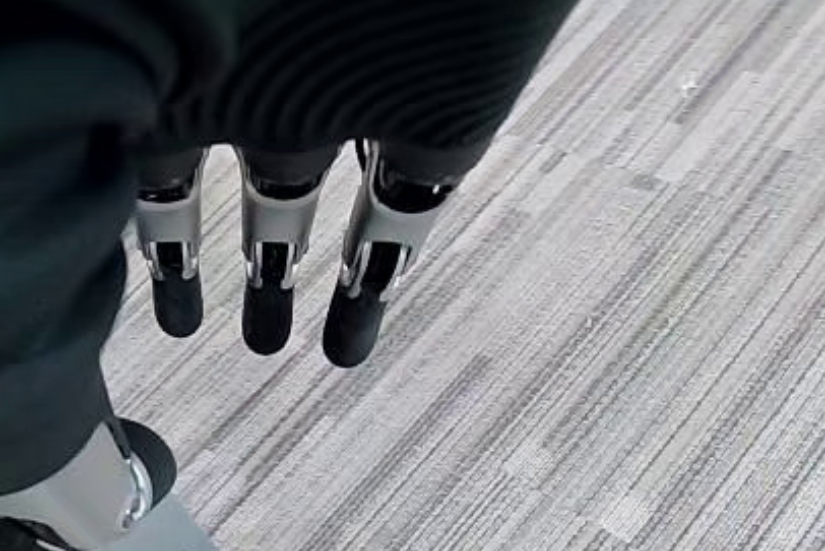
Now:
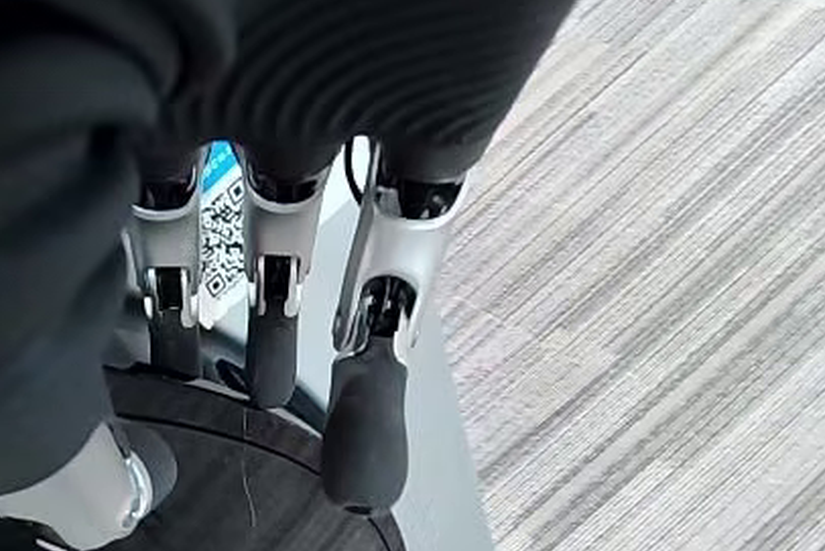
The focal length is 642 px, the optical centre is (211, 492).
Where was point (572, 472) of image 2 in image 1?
[273, 428]
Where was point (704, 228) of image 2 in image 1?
hidden
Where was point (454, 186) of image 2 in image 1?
on the gripper
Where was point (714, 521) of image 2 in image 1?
[356, 456]
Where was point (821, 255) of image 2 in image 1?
[435, 261]
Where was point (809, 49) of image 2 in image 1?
hidden
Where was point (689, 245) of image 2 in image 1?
hidden
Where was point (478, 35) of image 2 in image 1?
on the gripper
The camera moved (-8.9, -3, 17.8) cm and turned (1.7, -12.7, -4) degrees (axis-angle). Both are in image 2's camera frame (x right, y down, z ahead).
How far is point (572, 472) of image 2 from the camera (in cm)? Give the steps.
Same point in image 1: (273, 428)
Lens distortion: small
Without the rotation = (273, 428) rotated by (-1.7, 12.7, 4) degrees = (426, 454)
Shift in x = 426 - 572 = -146 px
Pixels from centre = 426 - 211 = 215 px
Depth = (focal length * move right - pixels from centre * move ahead) / shift = (642 * (-8.9) - 215 * 17.8) / (-146) = (-5713.8 - 3827) / (-146) = -9540.8 / (-146) = 65.3 cm
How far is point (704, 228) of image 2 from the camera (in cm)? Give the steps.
Same point in image 1: hidden, so can't triangulate
Estimated depth ≈ 72.5 cm
